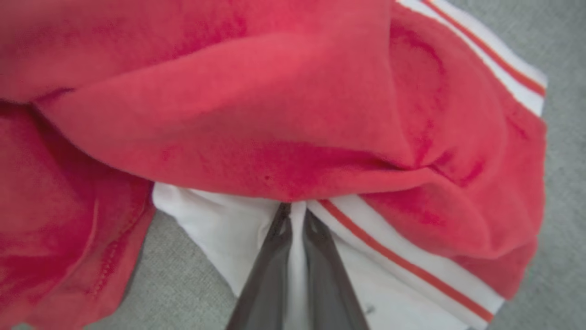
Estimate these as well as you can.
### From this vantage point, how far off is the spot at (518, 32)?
3.7 inches

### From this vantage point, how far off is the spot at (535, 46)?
3.6 inches

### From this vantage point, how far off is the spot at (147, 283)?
4.2 inches

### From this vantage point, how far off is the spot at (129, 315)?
4.2 inches

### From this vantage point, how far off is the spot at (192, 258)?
4.1 inches

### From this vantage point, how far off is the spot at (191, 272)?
4.1 inches

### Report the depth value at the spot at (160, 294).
4.1 inches

